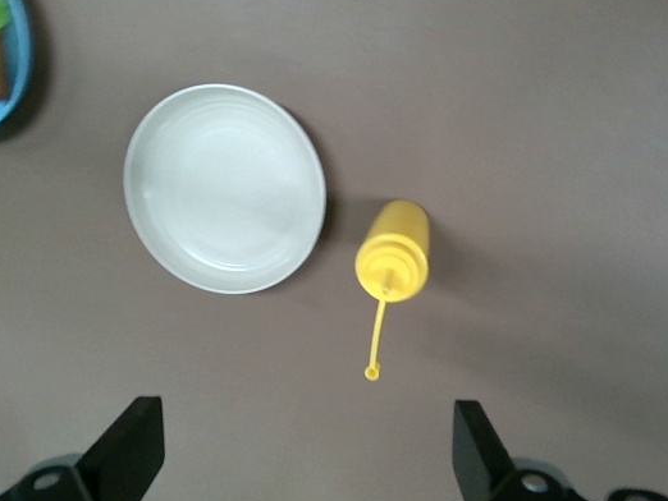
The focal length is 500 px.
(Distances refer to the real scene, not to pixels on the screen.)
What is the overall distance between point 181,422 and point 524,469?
534 mm

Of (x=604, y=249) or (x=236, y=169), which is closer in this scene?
(x=604, y=249)

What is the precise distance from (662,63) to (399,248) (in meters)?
0.269

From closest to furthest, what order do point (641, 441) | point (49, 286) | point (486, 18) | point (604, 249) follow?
1. point (486, 18)
2. point (604, 249)
3. point (641, 441)
4. point (49, 286)

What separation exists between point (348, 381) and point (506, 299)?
0.179 m

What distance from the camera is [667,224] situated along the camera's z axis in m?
0.407

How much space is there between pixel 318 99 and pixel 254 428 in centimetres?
36.0

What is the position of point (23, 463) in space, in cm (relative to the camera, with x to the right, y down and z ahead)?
(-39.5, 27.1, 64.6)

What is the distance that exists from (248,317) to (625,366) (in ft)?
1.192

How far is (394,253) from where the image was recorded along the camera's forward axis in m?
0.315

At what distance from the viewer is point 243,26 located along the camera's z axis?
1.437 ft

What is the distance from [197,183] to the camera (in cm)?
48.1

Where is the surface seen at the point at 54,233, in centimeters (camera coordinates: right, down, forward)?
(-30.4, -1.9, 54.2)

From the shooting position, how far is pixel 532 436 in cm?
48.6

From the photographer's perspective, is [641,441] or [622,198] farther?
[641,441]

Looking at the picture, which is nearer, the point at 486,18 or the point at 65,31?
the point at 486,18

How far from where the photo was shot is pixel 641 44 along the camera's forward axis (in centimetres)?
37.5

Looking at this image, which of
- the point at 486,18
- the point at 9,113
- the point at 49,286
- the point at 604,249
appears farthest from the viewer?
the point at 49,286

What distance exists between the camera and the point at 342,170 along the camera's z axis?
45.5 centimetres

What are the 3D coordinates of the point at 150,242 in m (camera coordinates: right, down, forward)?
(-0.181, -0.009, 0.493)

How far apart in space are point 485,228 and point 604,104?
0.139m

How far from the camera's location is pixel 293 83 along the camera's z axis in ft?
1.452

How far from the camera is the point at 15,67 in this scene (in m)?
0.485
